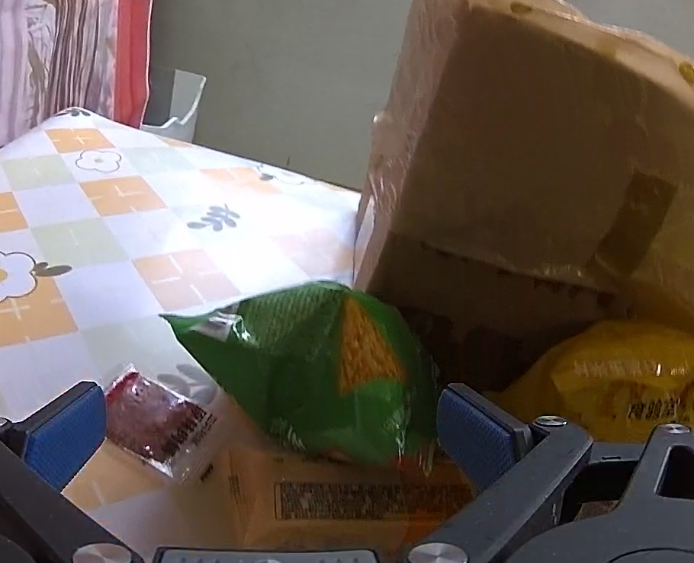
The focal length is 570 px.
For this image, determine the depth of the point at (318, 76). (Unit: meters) 1.393
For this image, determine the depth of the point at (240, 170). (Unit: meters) 0.504
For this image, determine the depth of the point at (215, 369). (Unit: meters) 0.236
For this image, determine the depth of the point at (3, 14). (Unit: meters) 0.396
